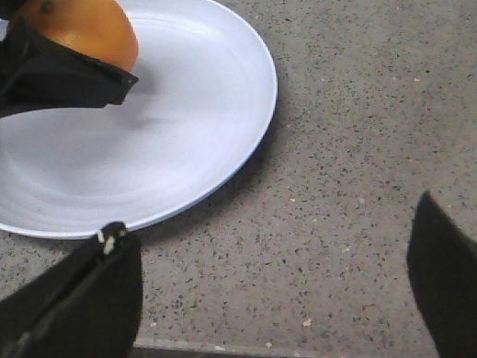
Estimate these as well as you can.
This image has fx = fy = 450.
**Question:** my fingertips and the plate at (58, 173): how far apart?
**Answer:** About 21.8 centimetres.

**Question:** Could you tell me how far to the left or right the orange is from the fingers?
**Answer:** Left 10.8 centimetres.

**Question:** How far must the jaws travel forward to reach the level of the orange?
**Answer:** About 16.1 centimetres.

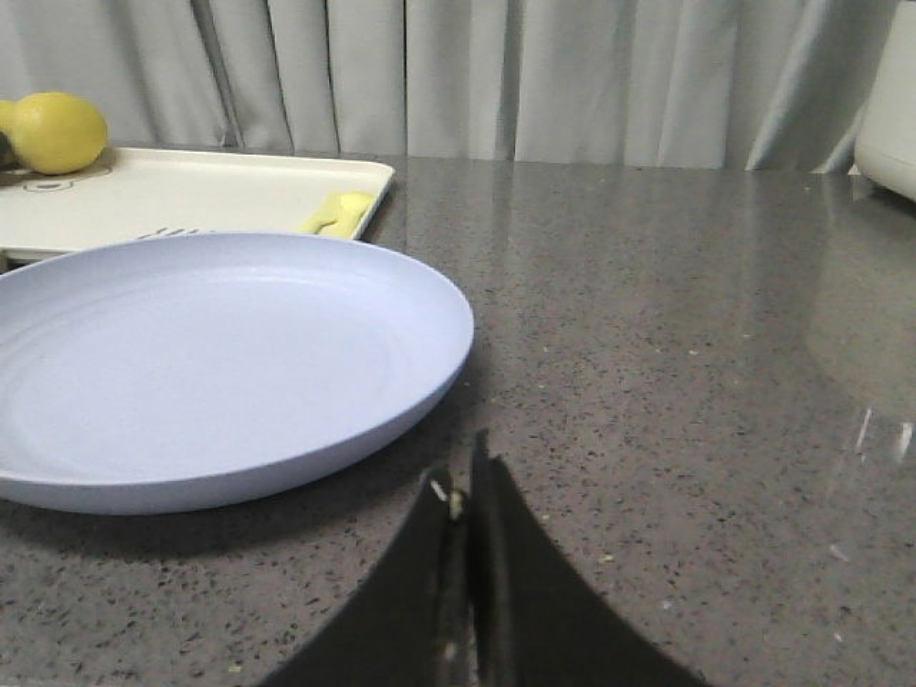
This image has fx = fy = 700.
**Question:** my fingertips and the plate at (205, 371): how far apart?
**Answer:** About 23.0 centimetres.

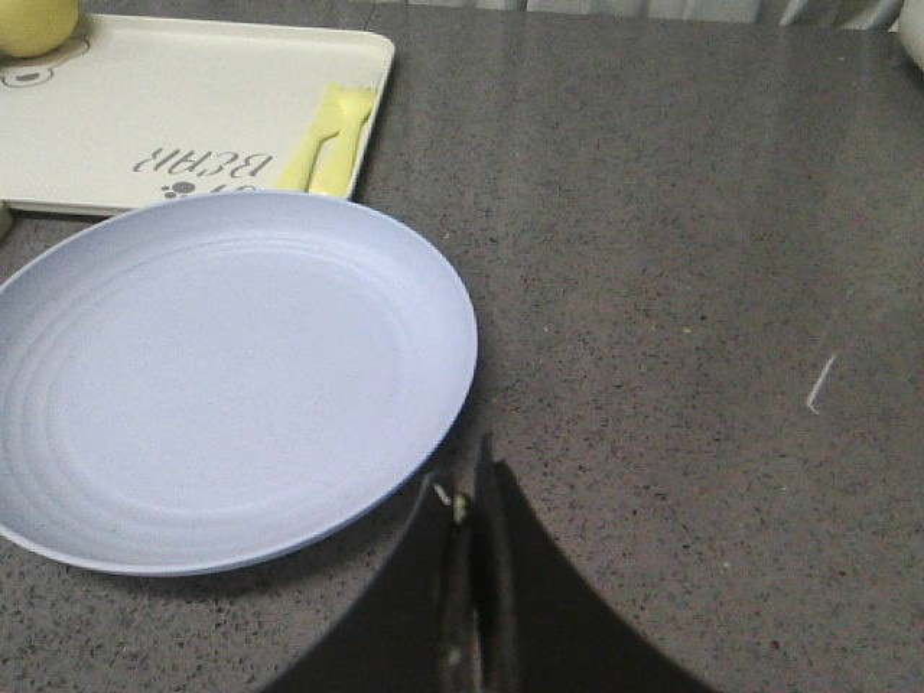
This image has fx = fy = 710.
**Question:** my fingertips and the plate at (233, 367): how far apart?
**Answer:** About 25.0 centimetres.

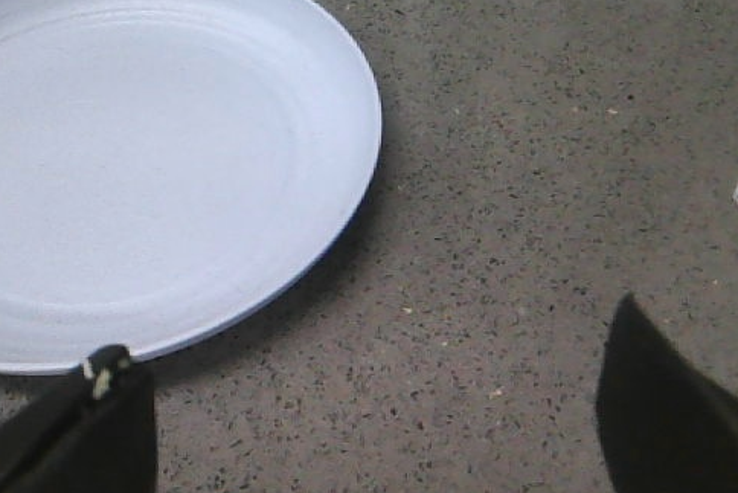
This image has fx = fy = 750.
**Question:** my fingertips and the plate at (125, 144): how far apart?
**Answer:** About 24.5 centimetres.

